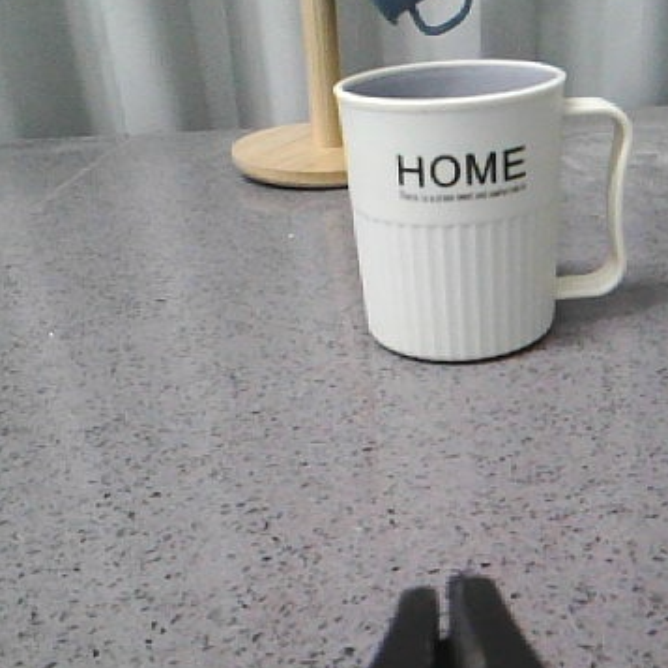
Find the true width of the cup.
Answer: 0.105m.
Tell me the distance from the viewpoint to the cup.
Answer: 0.318m.
